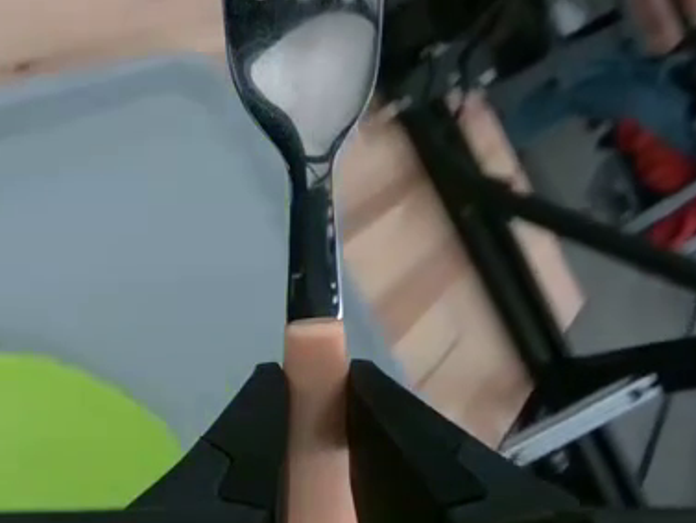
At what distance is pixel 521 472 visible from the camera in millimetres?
69

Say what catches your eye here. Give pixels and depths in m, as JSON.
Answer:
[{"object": "fork", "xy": [309, 169], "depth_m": 0.104}]

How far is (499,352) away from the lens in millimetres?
605

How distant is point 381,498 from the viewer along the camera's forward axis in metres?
0.08

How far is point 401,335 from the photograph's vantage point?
0.50 meters

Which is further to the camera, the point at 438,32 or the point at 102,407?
the point at 438,32

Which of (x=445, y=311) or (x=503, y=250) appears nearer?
(x=445, y=311)

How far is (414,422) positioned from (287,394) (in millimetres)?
21

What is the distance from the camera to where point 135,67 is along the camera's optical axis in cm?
35.0

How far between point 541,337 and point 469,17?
1.040ft

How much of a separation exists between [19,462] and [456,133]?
48.9cm

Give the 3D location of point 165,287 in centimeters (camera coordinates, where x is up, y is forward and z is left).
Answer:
(-1.5, 34.7, 11.0)

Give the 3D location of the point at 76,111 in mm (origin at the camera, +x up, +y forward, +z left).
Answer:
(87, 329, 156)

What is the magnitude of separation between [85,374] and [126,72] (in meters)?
0.18

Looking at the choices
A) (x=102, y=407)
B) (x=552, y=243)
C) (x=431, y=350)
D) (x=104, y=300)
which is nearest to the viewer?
(x=102, y=407)

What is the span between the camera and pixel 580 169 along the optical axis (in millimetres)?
2091

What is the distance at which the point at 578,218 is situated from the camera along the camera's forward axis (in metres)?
0.54

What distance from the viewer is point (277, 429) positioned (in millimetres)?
77
